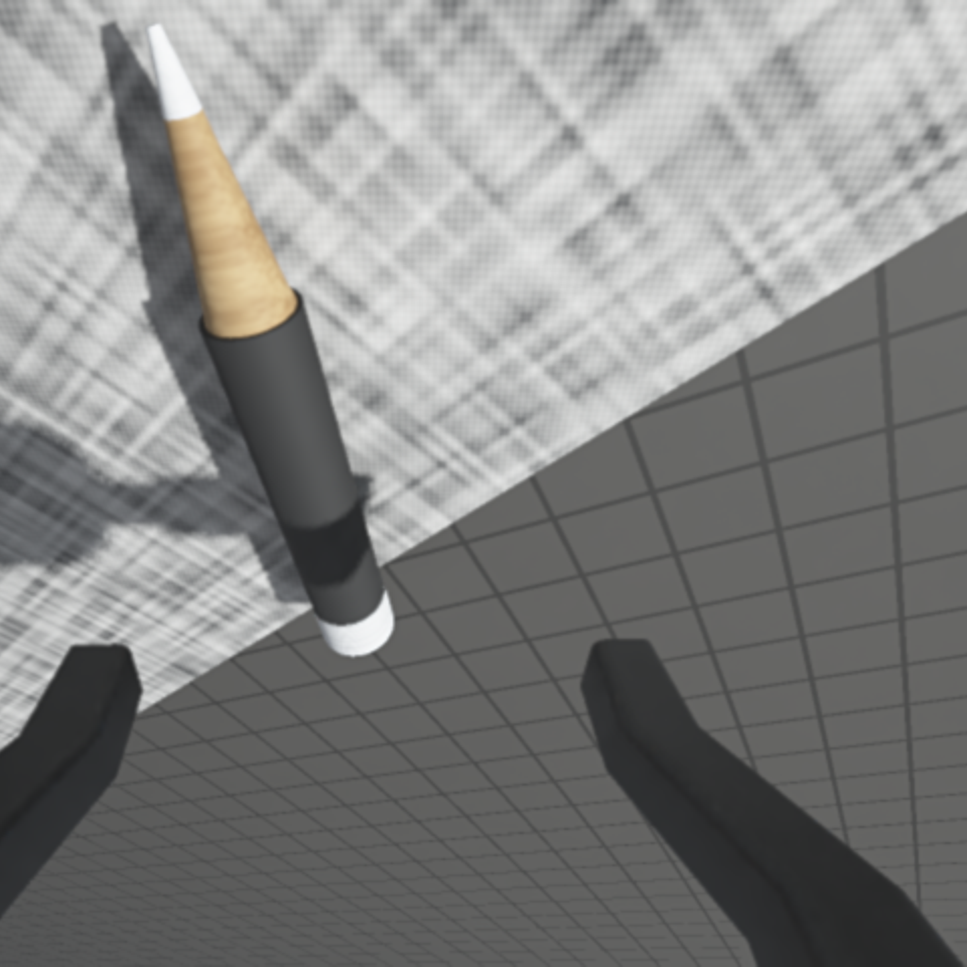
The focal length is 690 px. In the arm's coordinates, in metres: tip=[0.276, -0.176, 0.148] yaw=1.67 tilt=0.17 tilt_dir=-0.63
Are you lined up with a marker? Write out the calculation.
Marker: at (272, 375)
Going straight down, the gripper lands at: (391, 454)
Offset right in the image ≈ -0.019 m
Offset up in the image ≈ 0.032 m
Image right, in the arm's axes = (cos(yaw), sin(yaw)) = (cos(1.67), sin(1.67)) = (-0.099, 0.995)
Image up, in the arm's axes = (-sin(yaw), cos(yaw)) = (-0.995, -0.099)
Move = offset right · image right + offset up · image up = -0.019 · (-0.099, 0.995) + 0.032 · (-0.995, -0.099) = (-0.030, -0.022) m
Target = tip + move = (0.276, -0.176) + (-0.030, -0.022) = (0.246, -0.198) m
Length of the move = √((-0.030)² + (-0.022)²) = 0.037 m
Lined up (within 0.02 m)? 0.037 ≥ 0.02, so no
